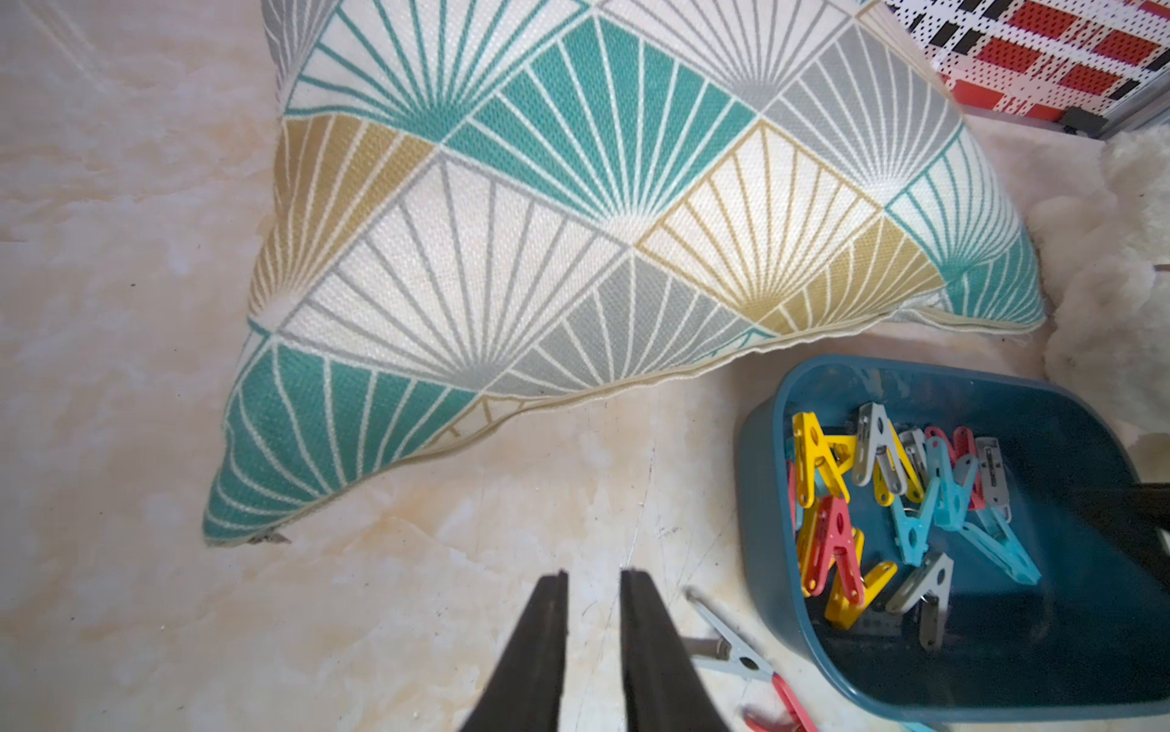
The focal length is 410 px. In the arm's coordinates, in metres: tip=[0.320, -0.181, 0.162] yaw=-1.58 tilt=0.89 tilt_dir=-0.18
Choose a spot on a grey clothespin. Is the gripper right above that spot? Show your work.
Grey clothespin: pixel (749, 660)
Where the gripper would land: (536, 567)
Offset right in the picture: about 0.119 m
Offset up in the picture: about -0.046 m
Picture right, in the arm's axes = (cos(yaw), sin(yaw)) = (cos(-1.58), sin(-1.58)) = (-0.009, -1.000)
Picture up, in the arm's axes = (-sin(yaw), cos(yaw)) = (1.000, -0.009)
Move = offset right * picture right + offset up * picture up = 0.119 * (-0.009, -1.000) + (-0.046) * (1.000, -0.009) = (-0.047, -0.119) m
New position = tip + move = (0.320, -0.181) + (-0.047, -0.119) = (0.273, -0.300) m
Length of the move = sqrt((-0.047)^2 + (-0.119)^2) = 0.128 m
Lined up (within 0.02 m)? 0.128 >= 0.02, so no
